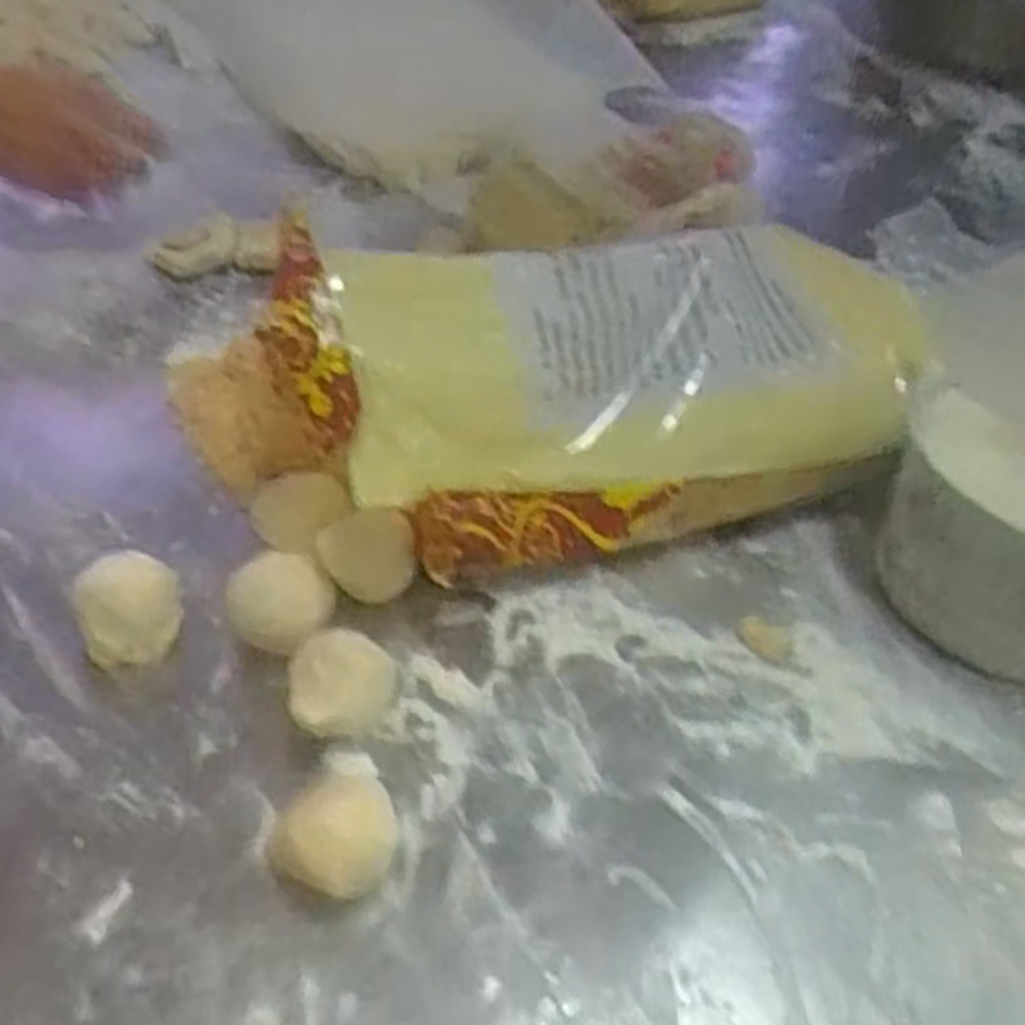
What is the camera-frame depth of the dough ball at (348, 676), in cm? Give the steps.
Opposite edges: (287, 683), (397, 683)
True size across the view ≈ 4.7 cm
Size in the image = 397 - 287 = 110 px
Focal length ≈ 1080 px
Depth = focal length * true size / size in the image = 1080 * 4.7 / 110 = 46.1 cm
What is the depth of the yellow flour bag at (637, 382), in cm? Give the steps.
Opposite edges: (273, 344), (926, 348)
True size across the view ≈ 33.1 cm
Size in the image = sqrt((926 - 273)^2 + (348 - 344)^2) = 653 px
Depth = focal length * true size / size in the image = 1080 * 33.1 / 653 = 54.7 cm
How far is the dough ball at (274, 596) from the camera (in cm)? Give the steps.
Opposite edges: (224, 603), (335, 603)
True size across the view ≈ 5.1 cm
Size in the image = 335 - 224 = 111 px
Depth = focal length * true size / size in the image = 1080 * 5.1 / 111 = 49.6 cm
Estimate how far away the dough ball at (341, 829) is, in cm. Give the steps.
Opposite edges: (269, 837), (398, 837)
True size across the view ≈ 4.9 cm
Size in the image = 398 - 269 = 129 px
Depth = focal length * true size / size in the image = 1080 * 4.9 / 129 = 41.0 cm
